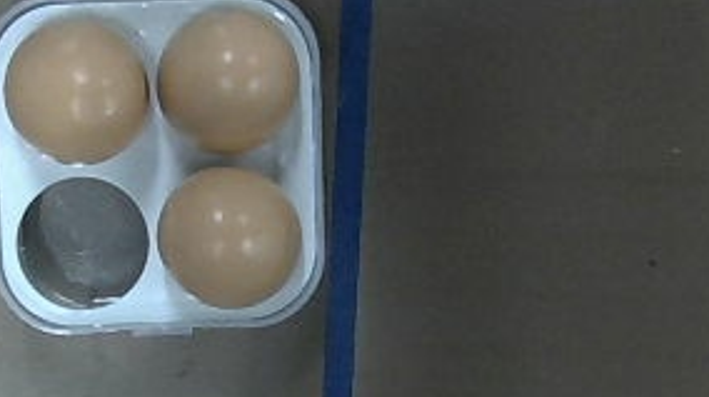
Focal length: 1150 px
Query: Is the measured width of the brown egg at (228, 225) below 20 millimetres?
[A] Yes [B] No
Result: B
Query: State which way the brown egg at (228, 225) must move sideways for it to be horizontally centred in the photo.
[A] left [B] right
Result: B
